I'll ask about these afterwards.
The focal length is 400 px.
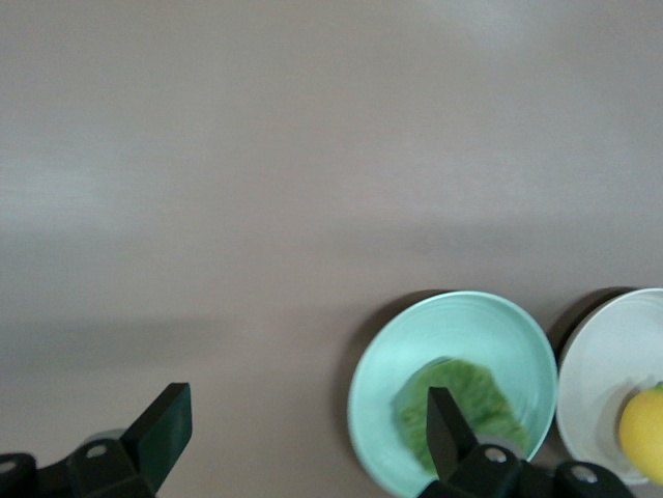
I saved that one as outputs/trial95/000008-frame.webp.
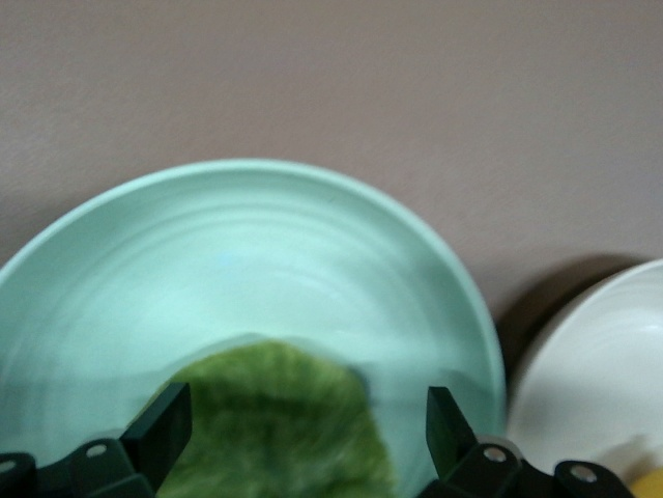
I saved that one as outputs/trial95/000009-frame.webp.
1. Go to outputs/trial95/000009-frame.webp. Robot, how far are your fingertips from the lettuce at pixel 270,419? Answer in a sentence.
The straight-line distance between the gripper tips and the lettuce at pixel 270,419 is 16 mm.
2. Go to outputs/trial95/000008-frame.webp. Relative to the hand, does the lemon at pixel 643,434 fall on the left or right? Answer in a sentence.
To center on the lemon at pixel 643,434, the arm must translate right.
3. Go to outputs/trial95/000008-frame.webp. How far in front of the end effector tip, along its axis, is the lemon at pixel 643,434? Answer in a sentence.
Measured along the approach axis, the fingertips are short of the lemon at pixel 643,434 by 189 mm.
